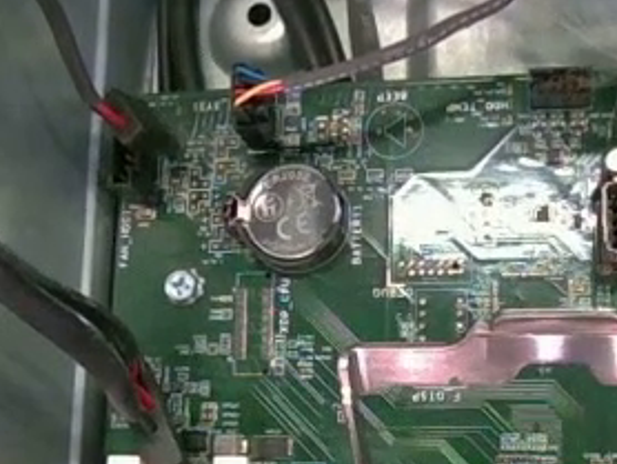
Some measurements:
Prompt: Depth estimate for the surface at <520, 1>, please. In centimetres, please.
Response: 20.4 cm

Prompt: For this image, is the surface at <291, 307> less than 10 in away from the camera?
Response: yes

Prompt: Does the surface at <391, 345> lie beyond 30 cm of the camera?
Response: no

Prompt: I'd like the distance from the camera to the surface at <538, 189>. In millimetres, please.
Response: 177 mm

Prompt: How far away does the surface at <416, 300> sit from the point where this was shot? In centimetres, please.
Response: 17.7 cm

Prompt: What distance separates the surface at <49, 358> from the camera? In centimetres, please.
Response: 17.3 cm

